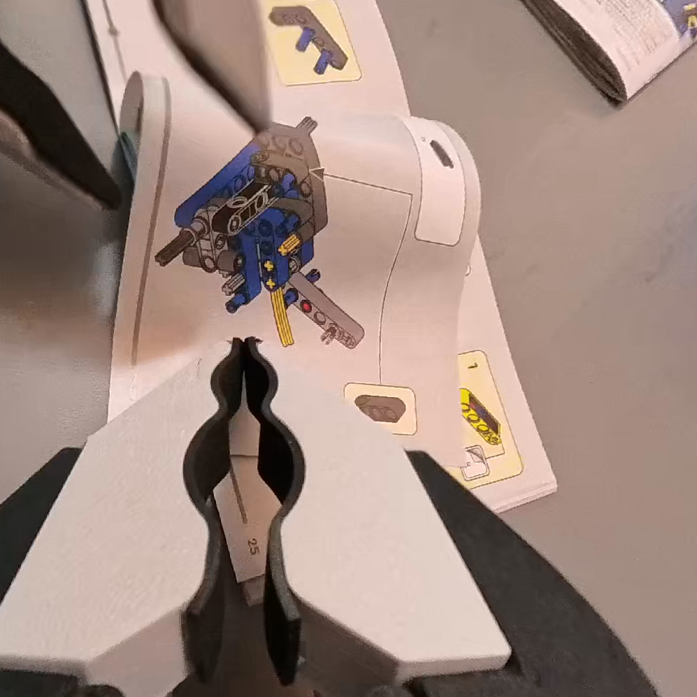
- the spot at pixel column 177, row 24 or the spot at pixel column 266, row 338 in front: spot at pixel column 177, row 24
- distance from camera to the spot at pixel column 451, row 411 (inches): 6.9
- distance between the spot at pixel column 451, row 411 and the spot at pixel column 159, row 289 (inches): 3.6
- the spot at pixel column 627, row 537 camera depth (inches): 7.6
